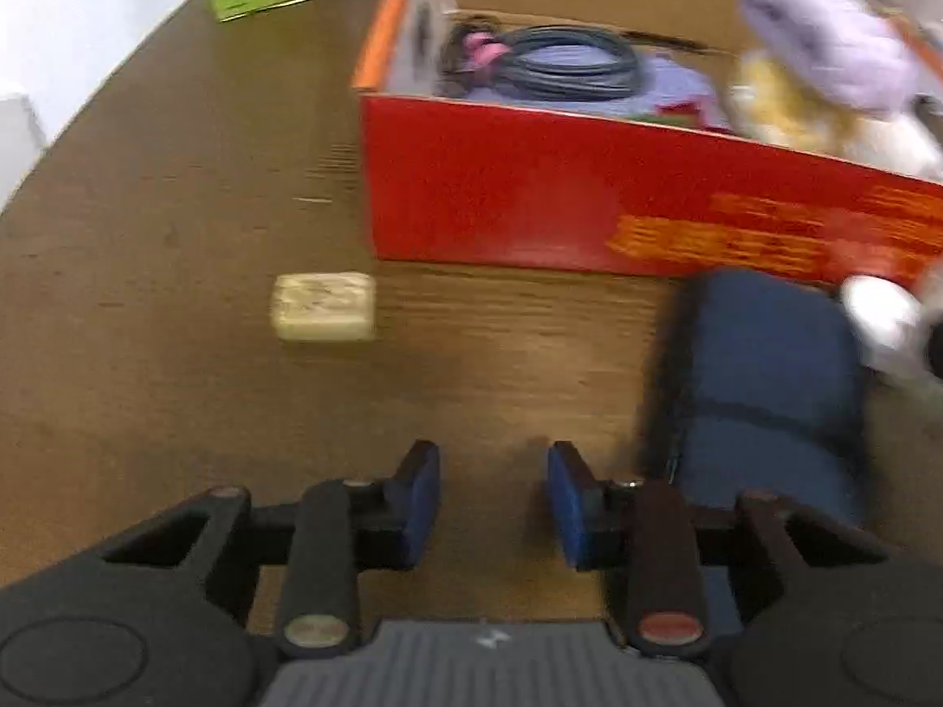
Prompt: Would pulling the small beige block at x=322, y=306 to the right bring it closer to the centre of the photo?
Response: Yes

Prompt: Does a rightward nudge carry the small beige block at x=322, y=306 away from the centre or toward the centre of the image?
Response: Toward the centre

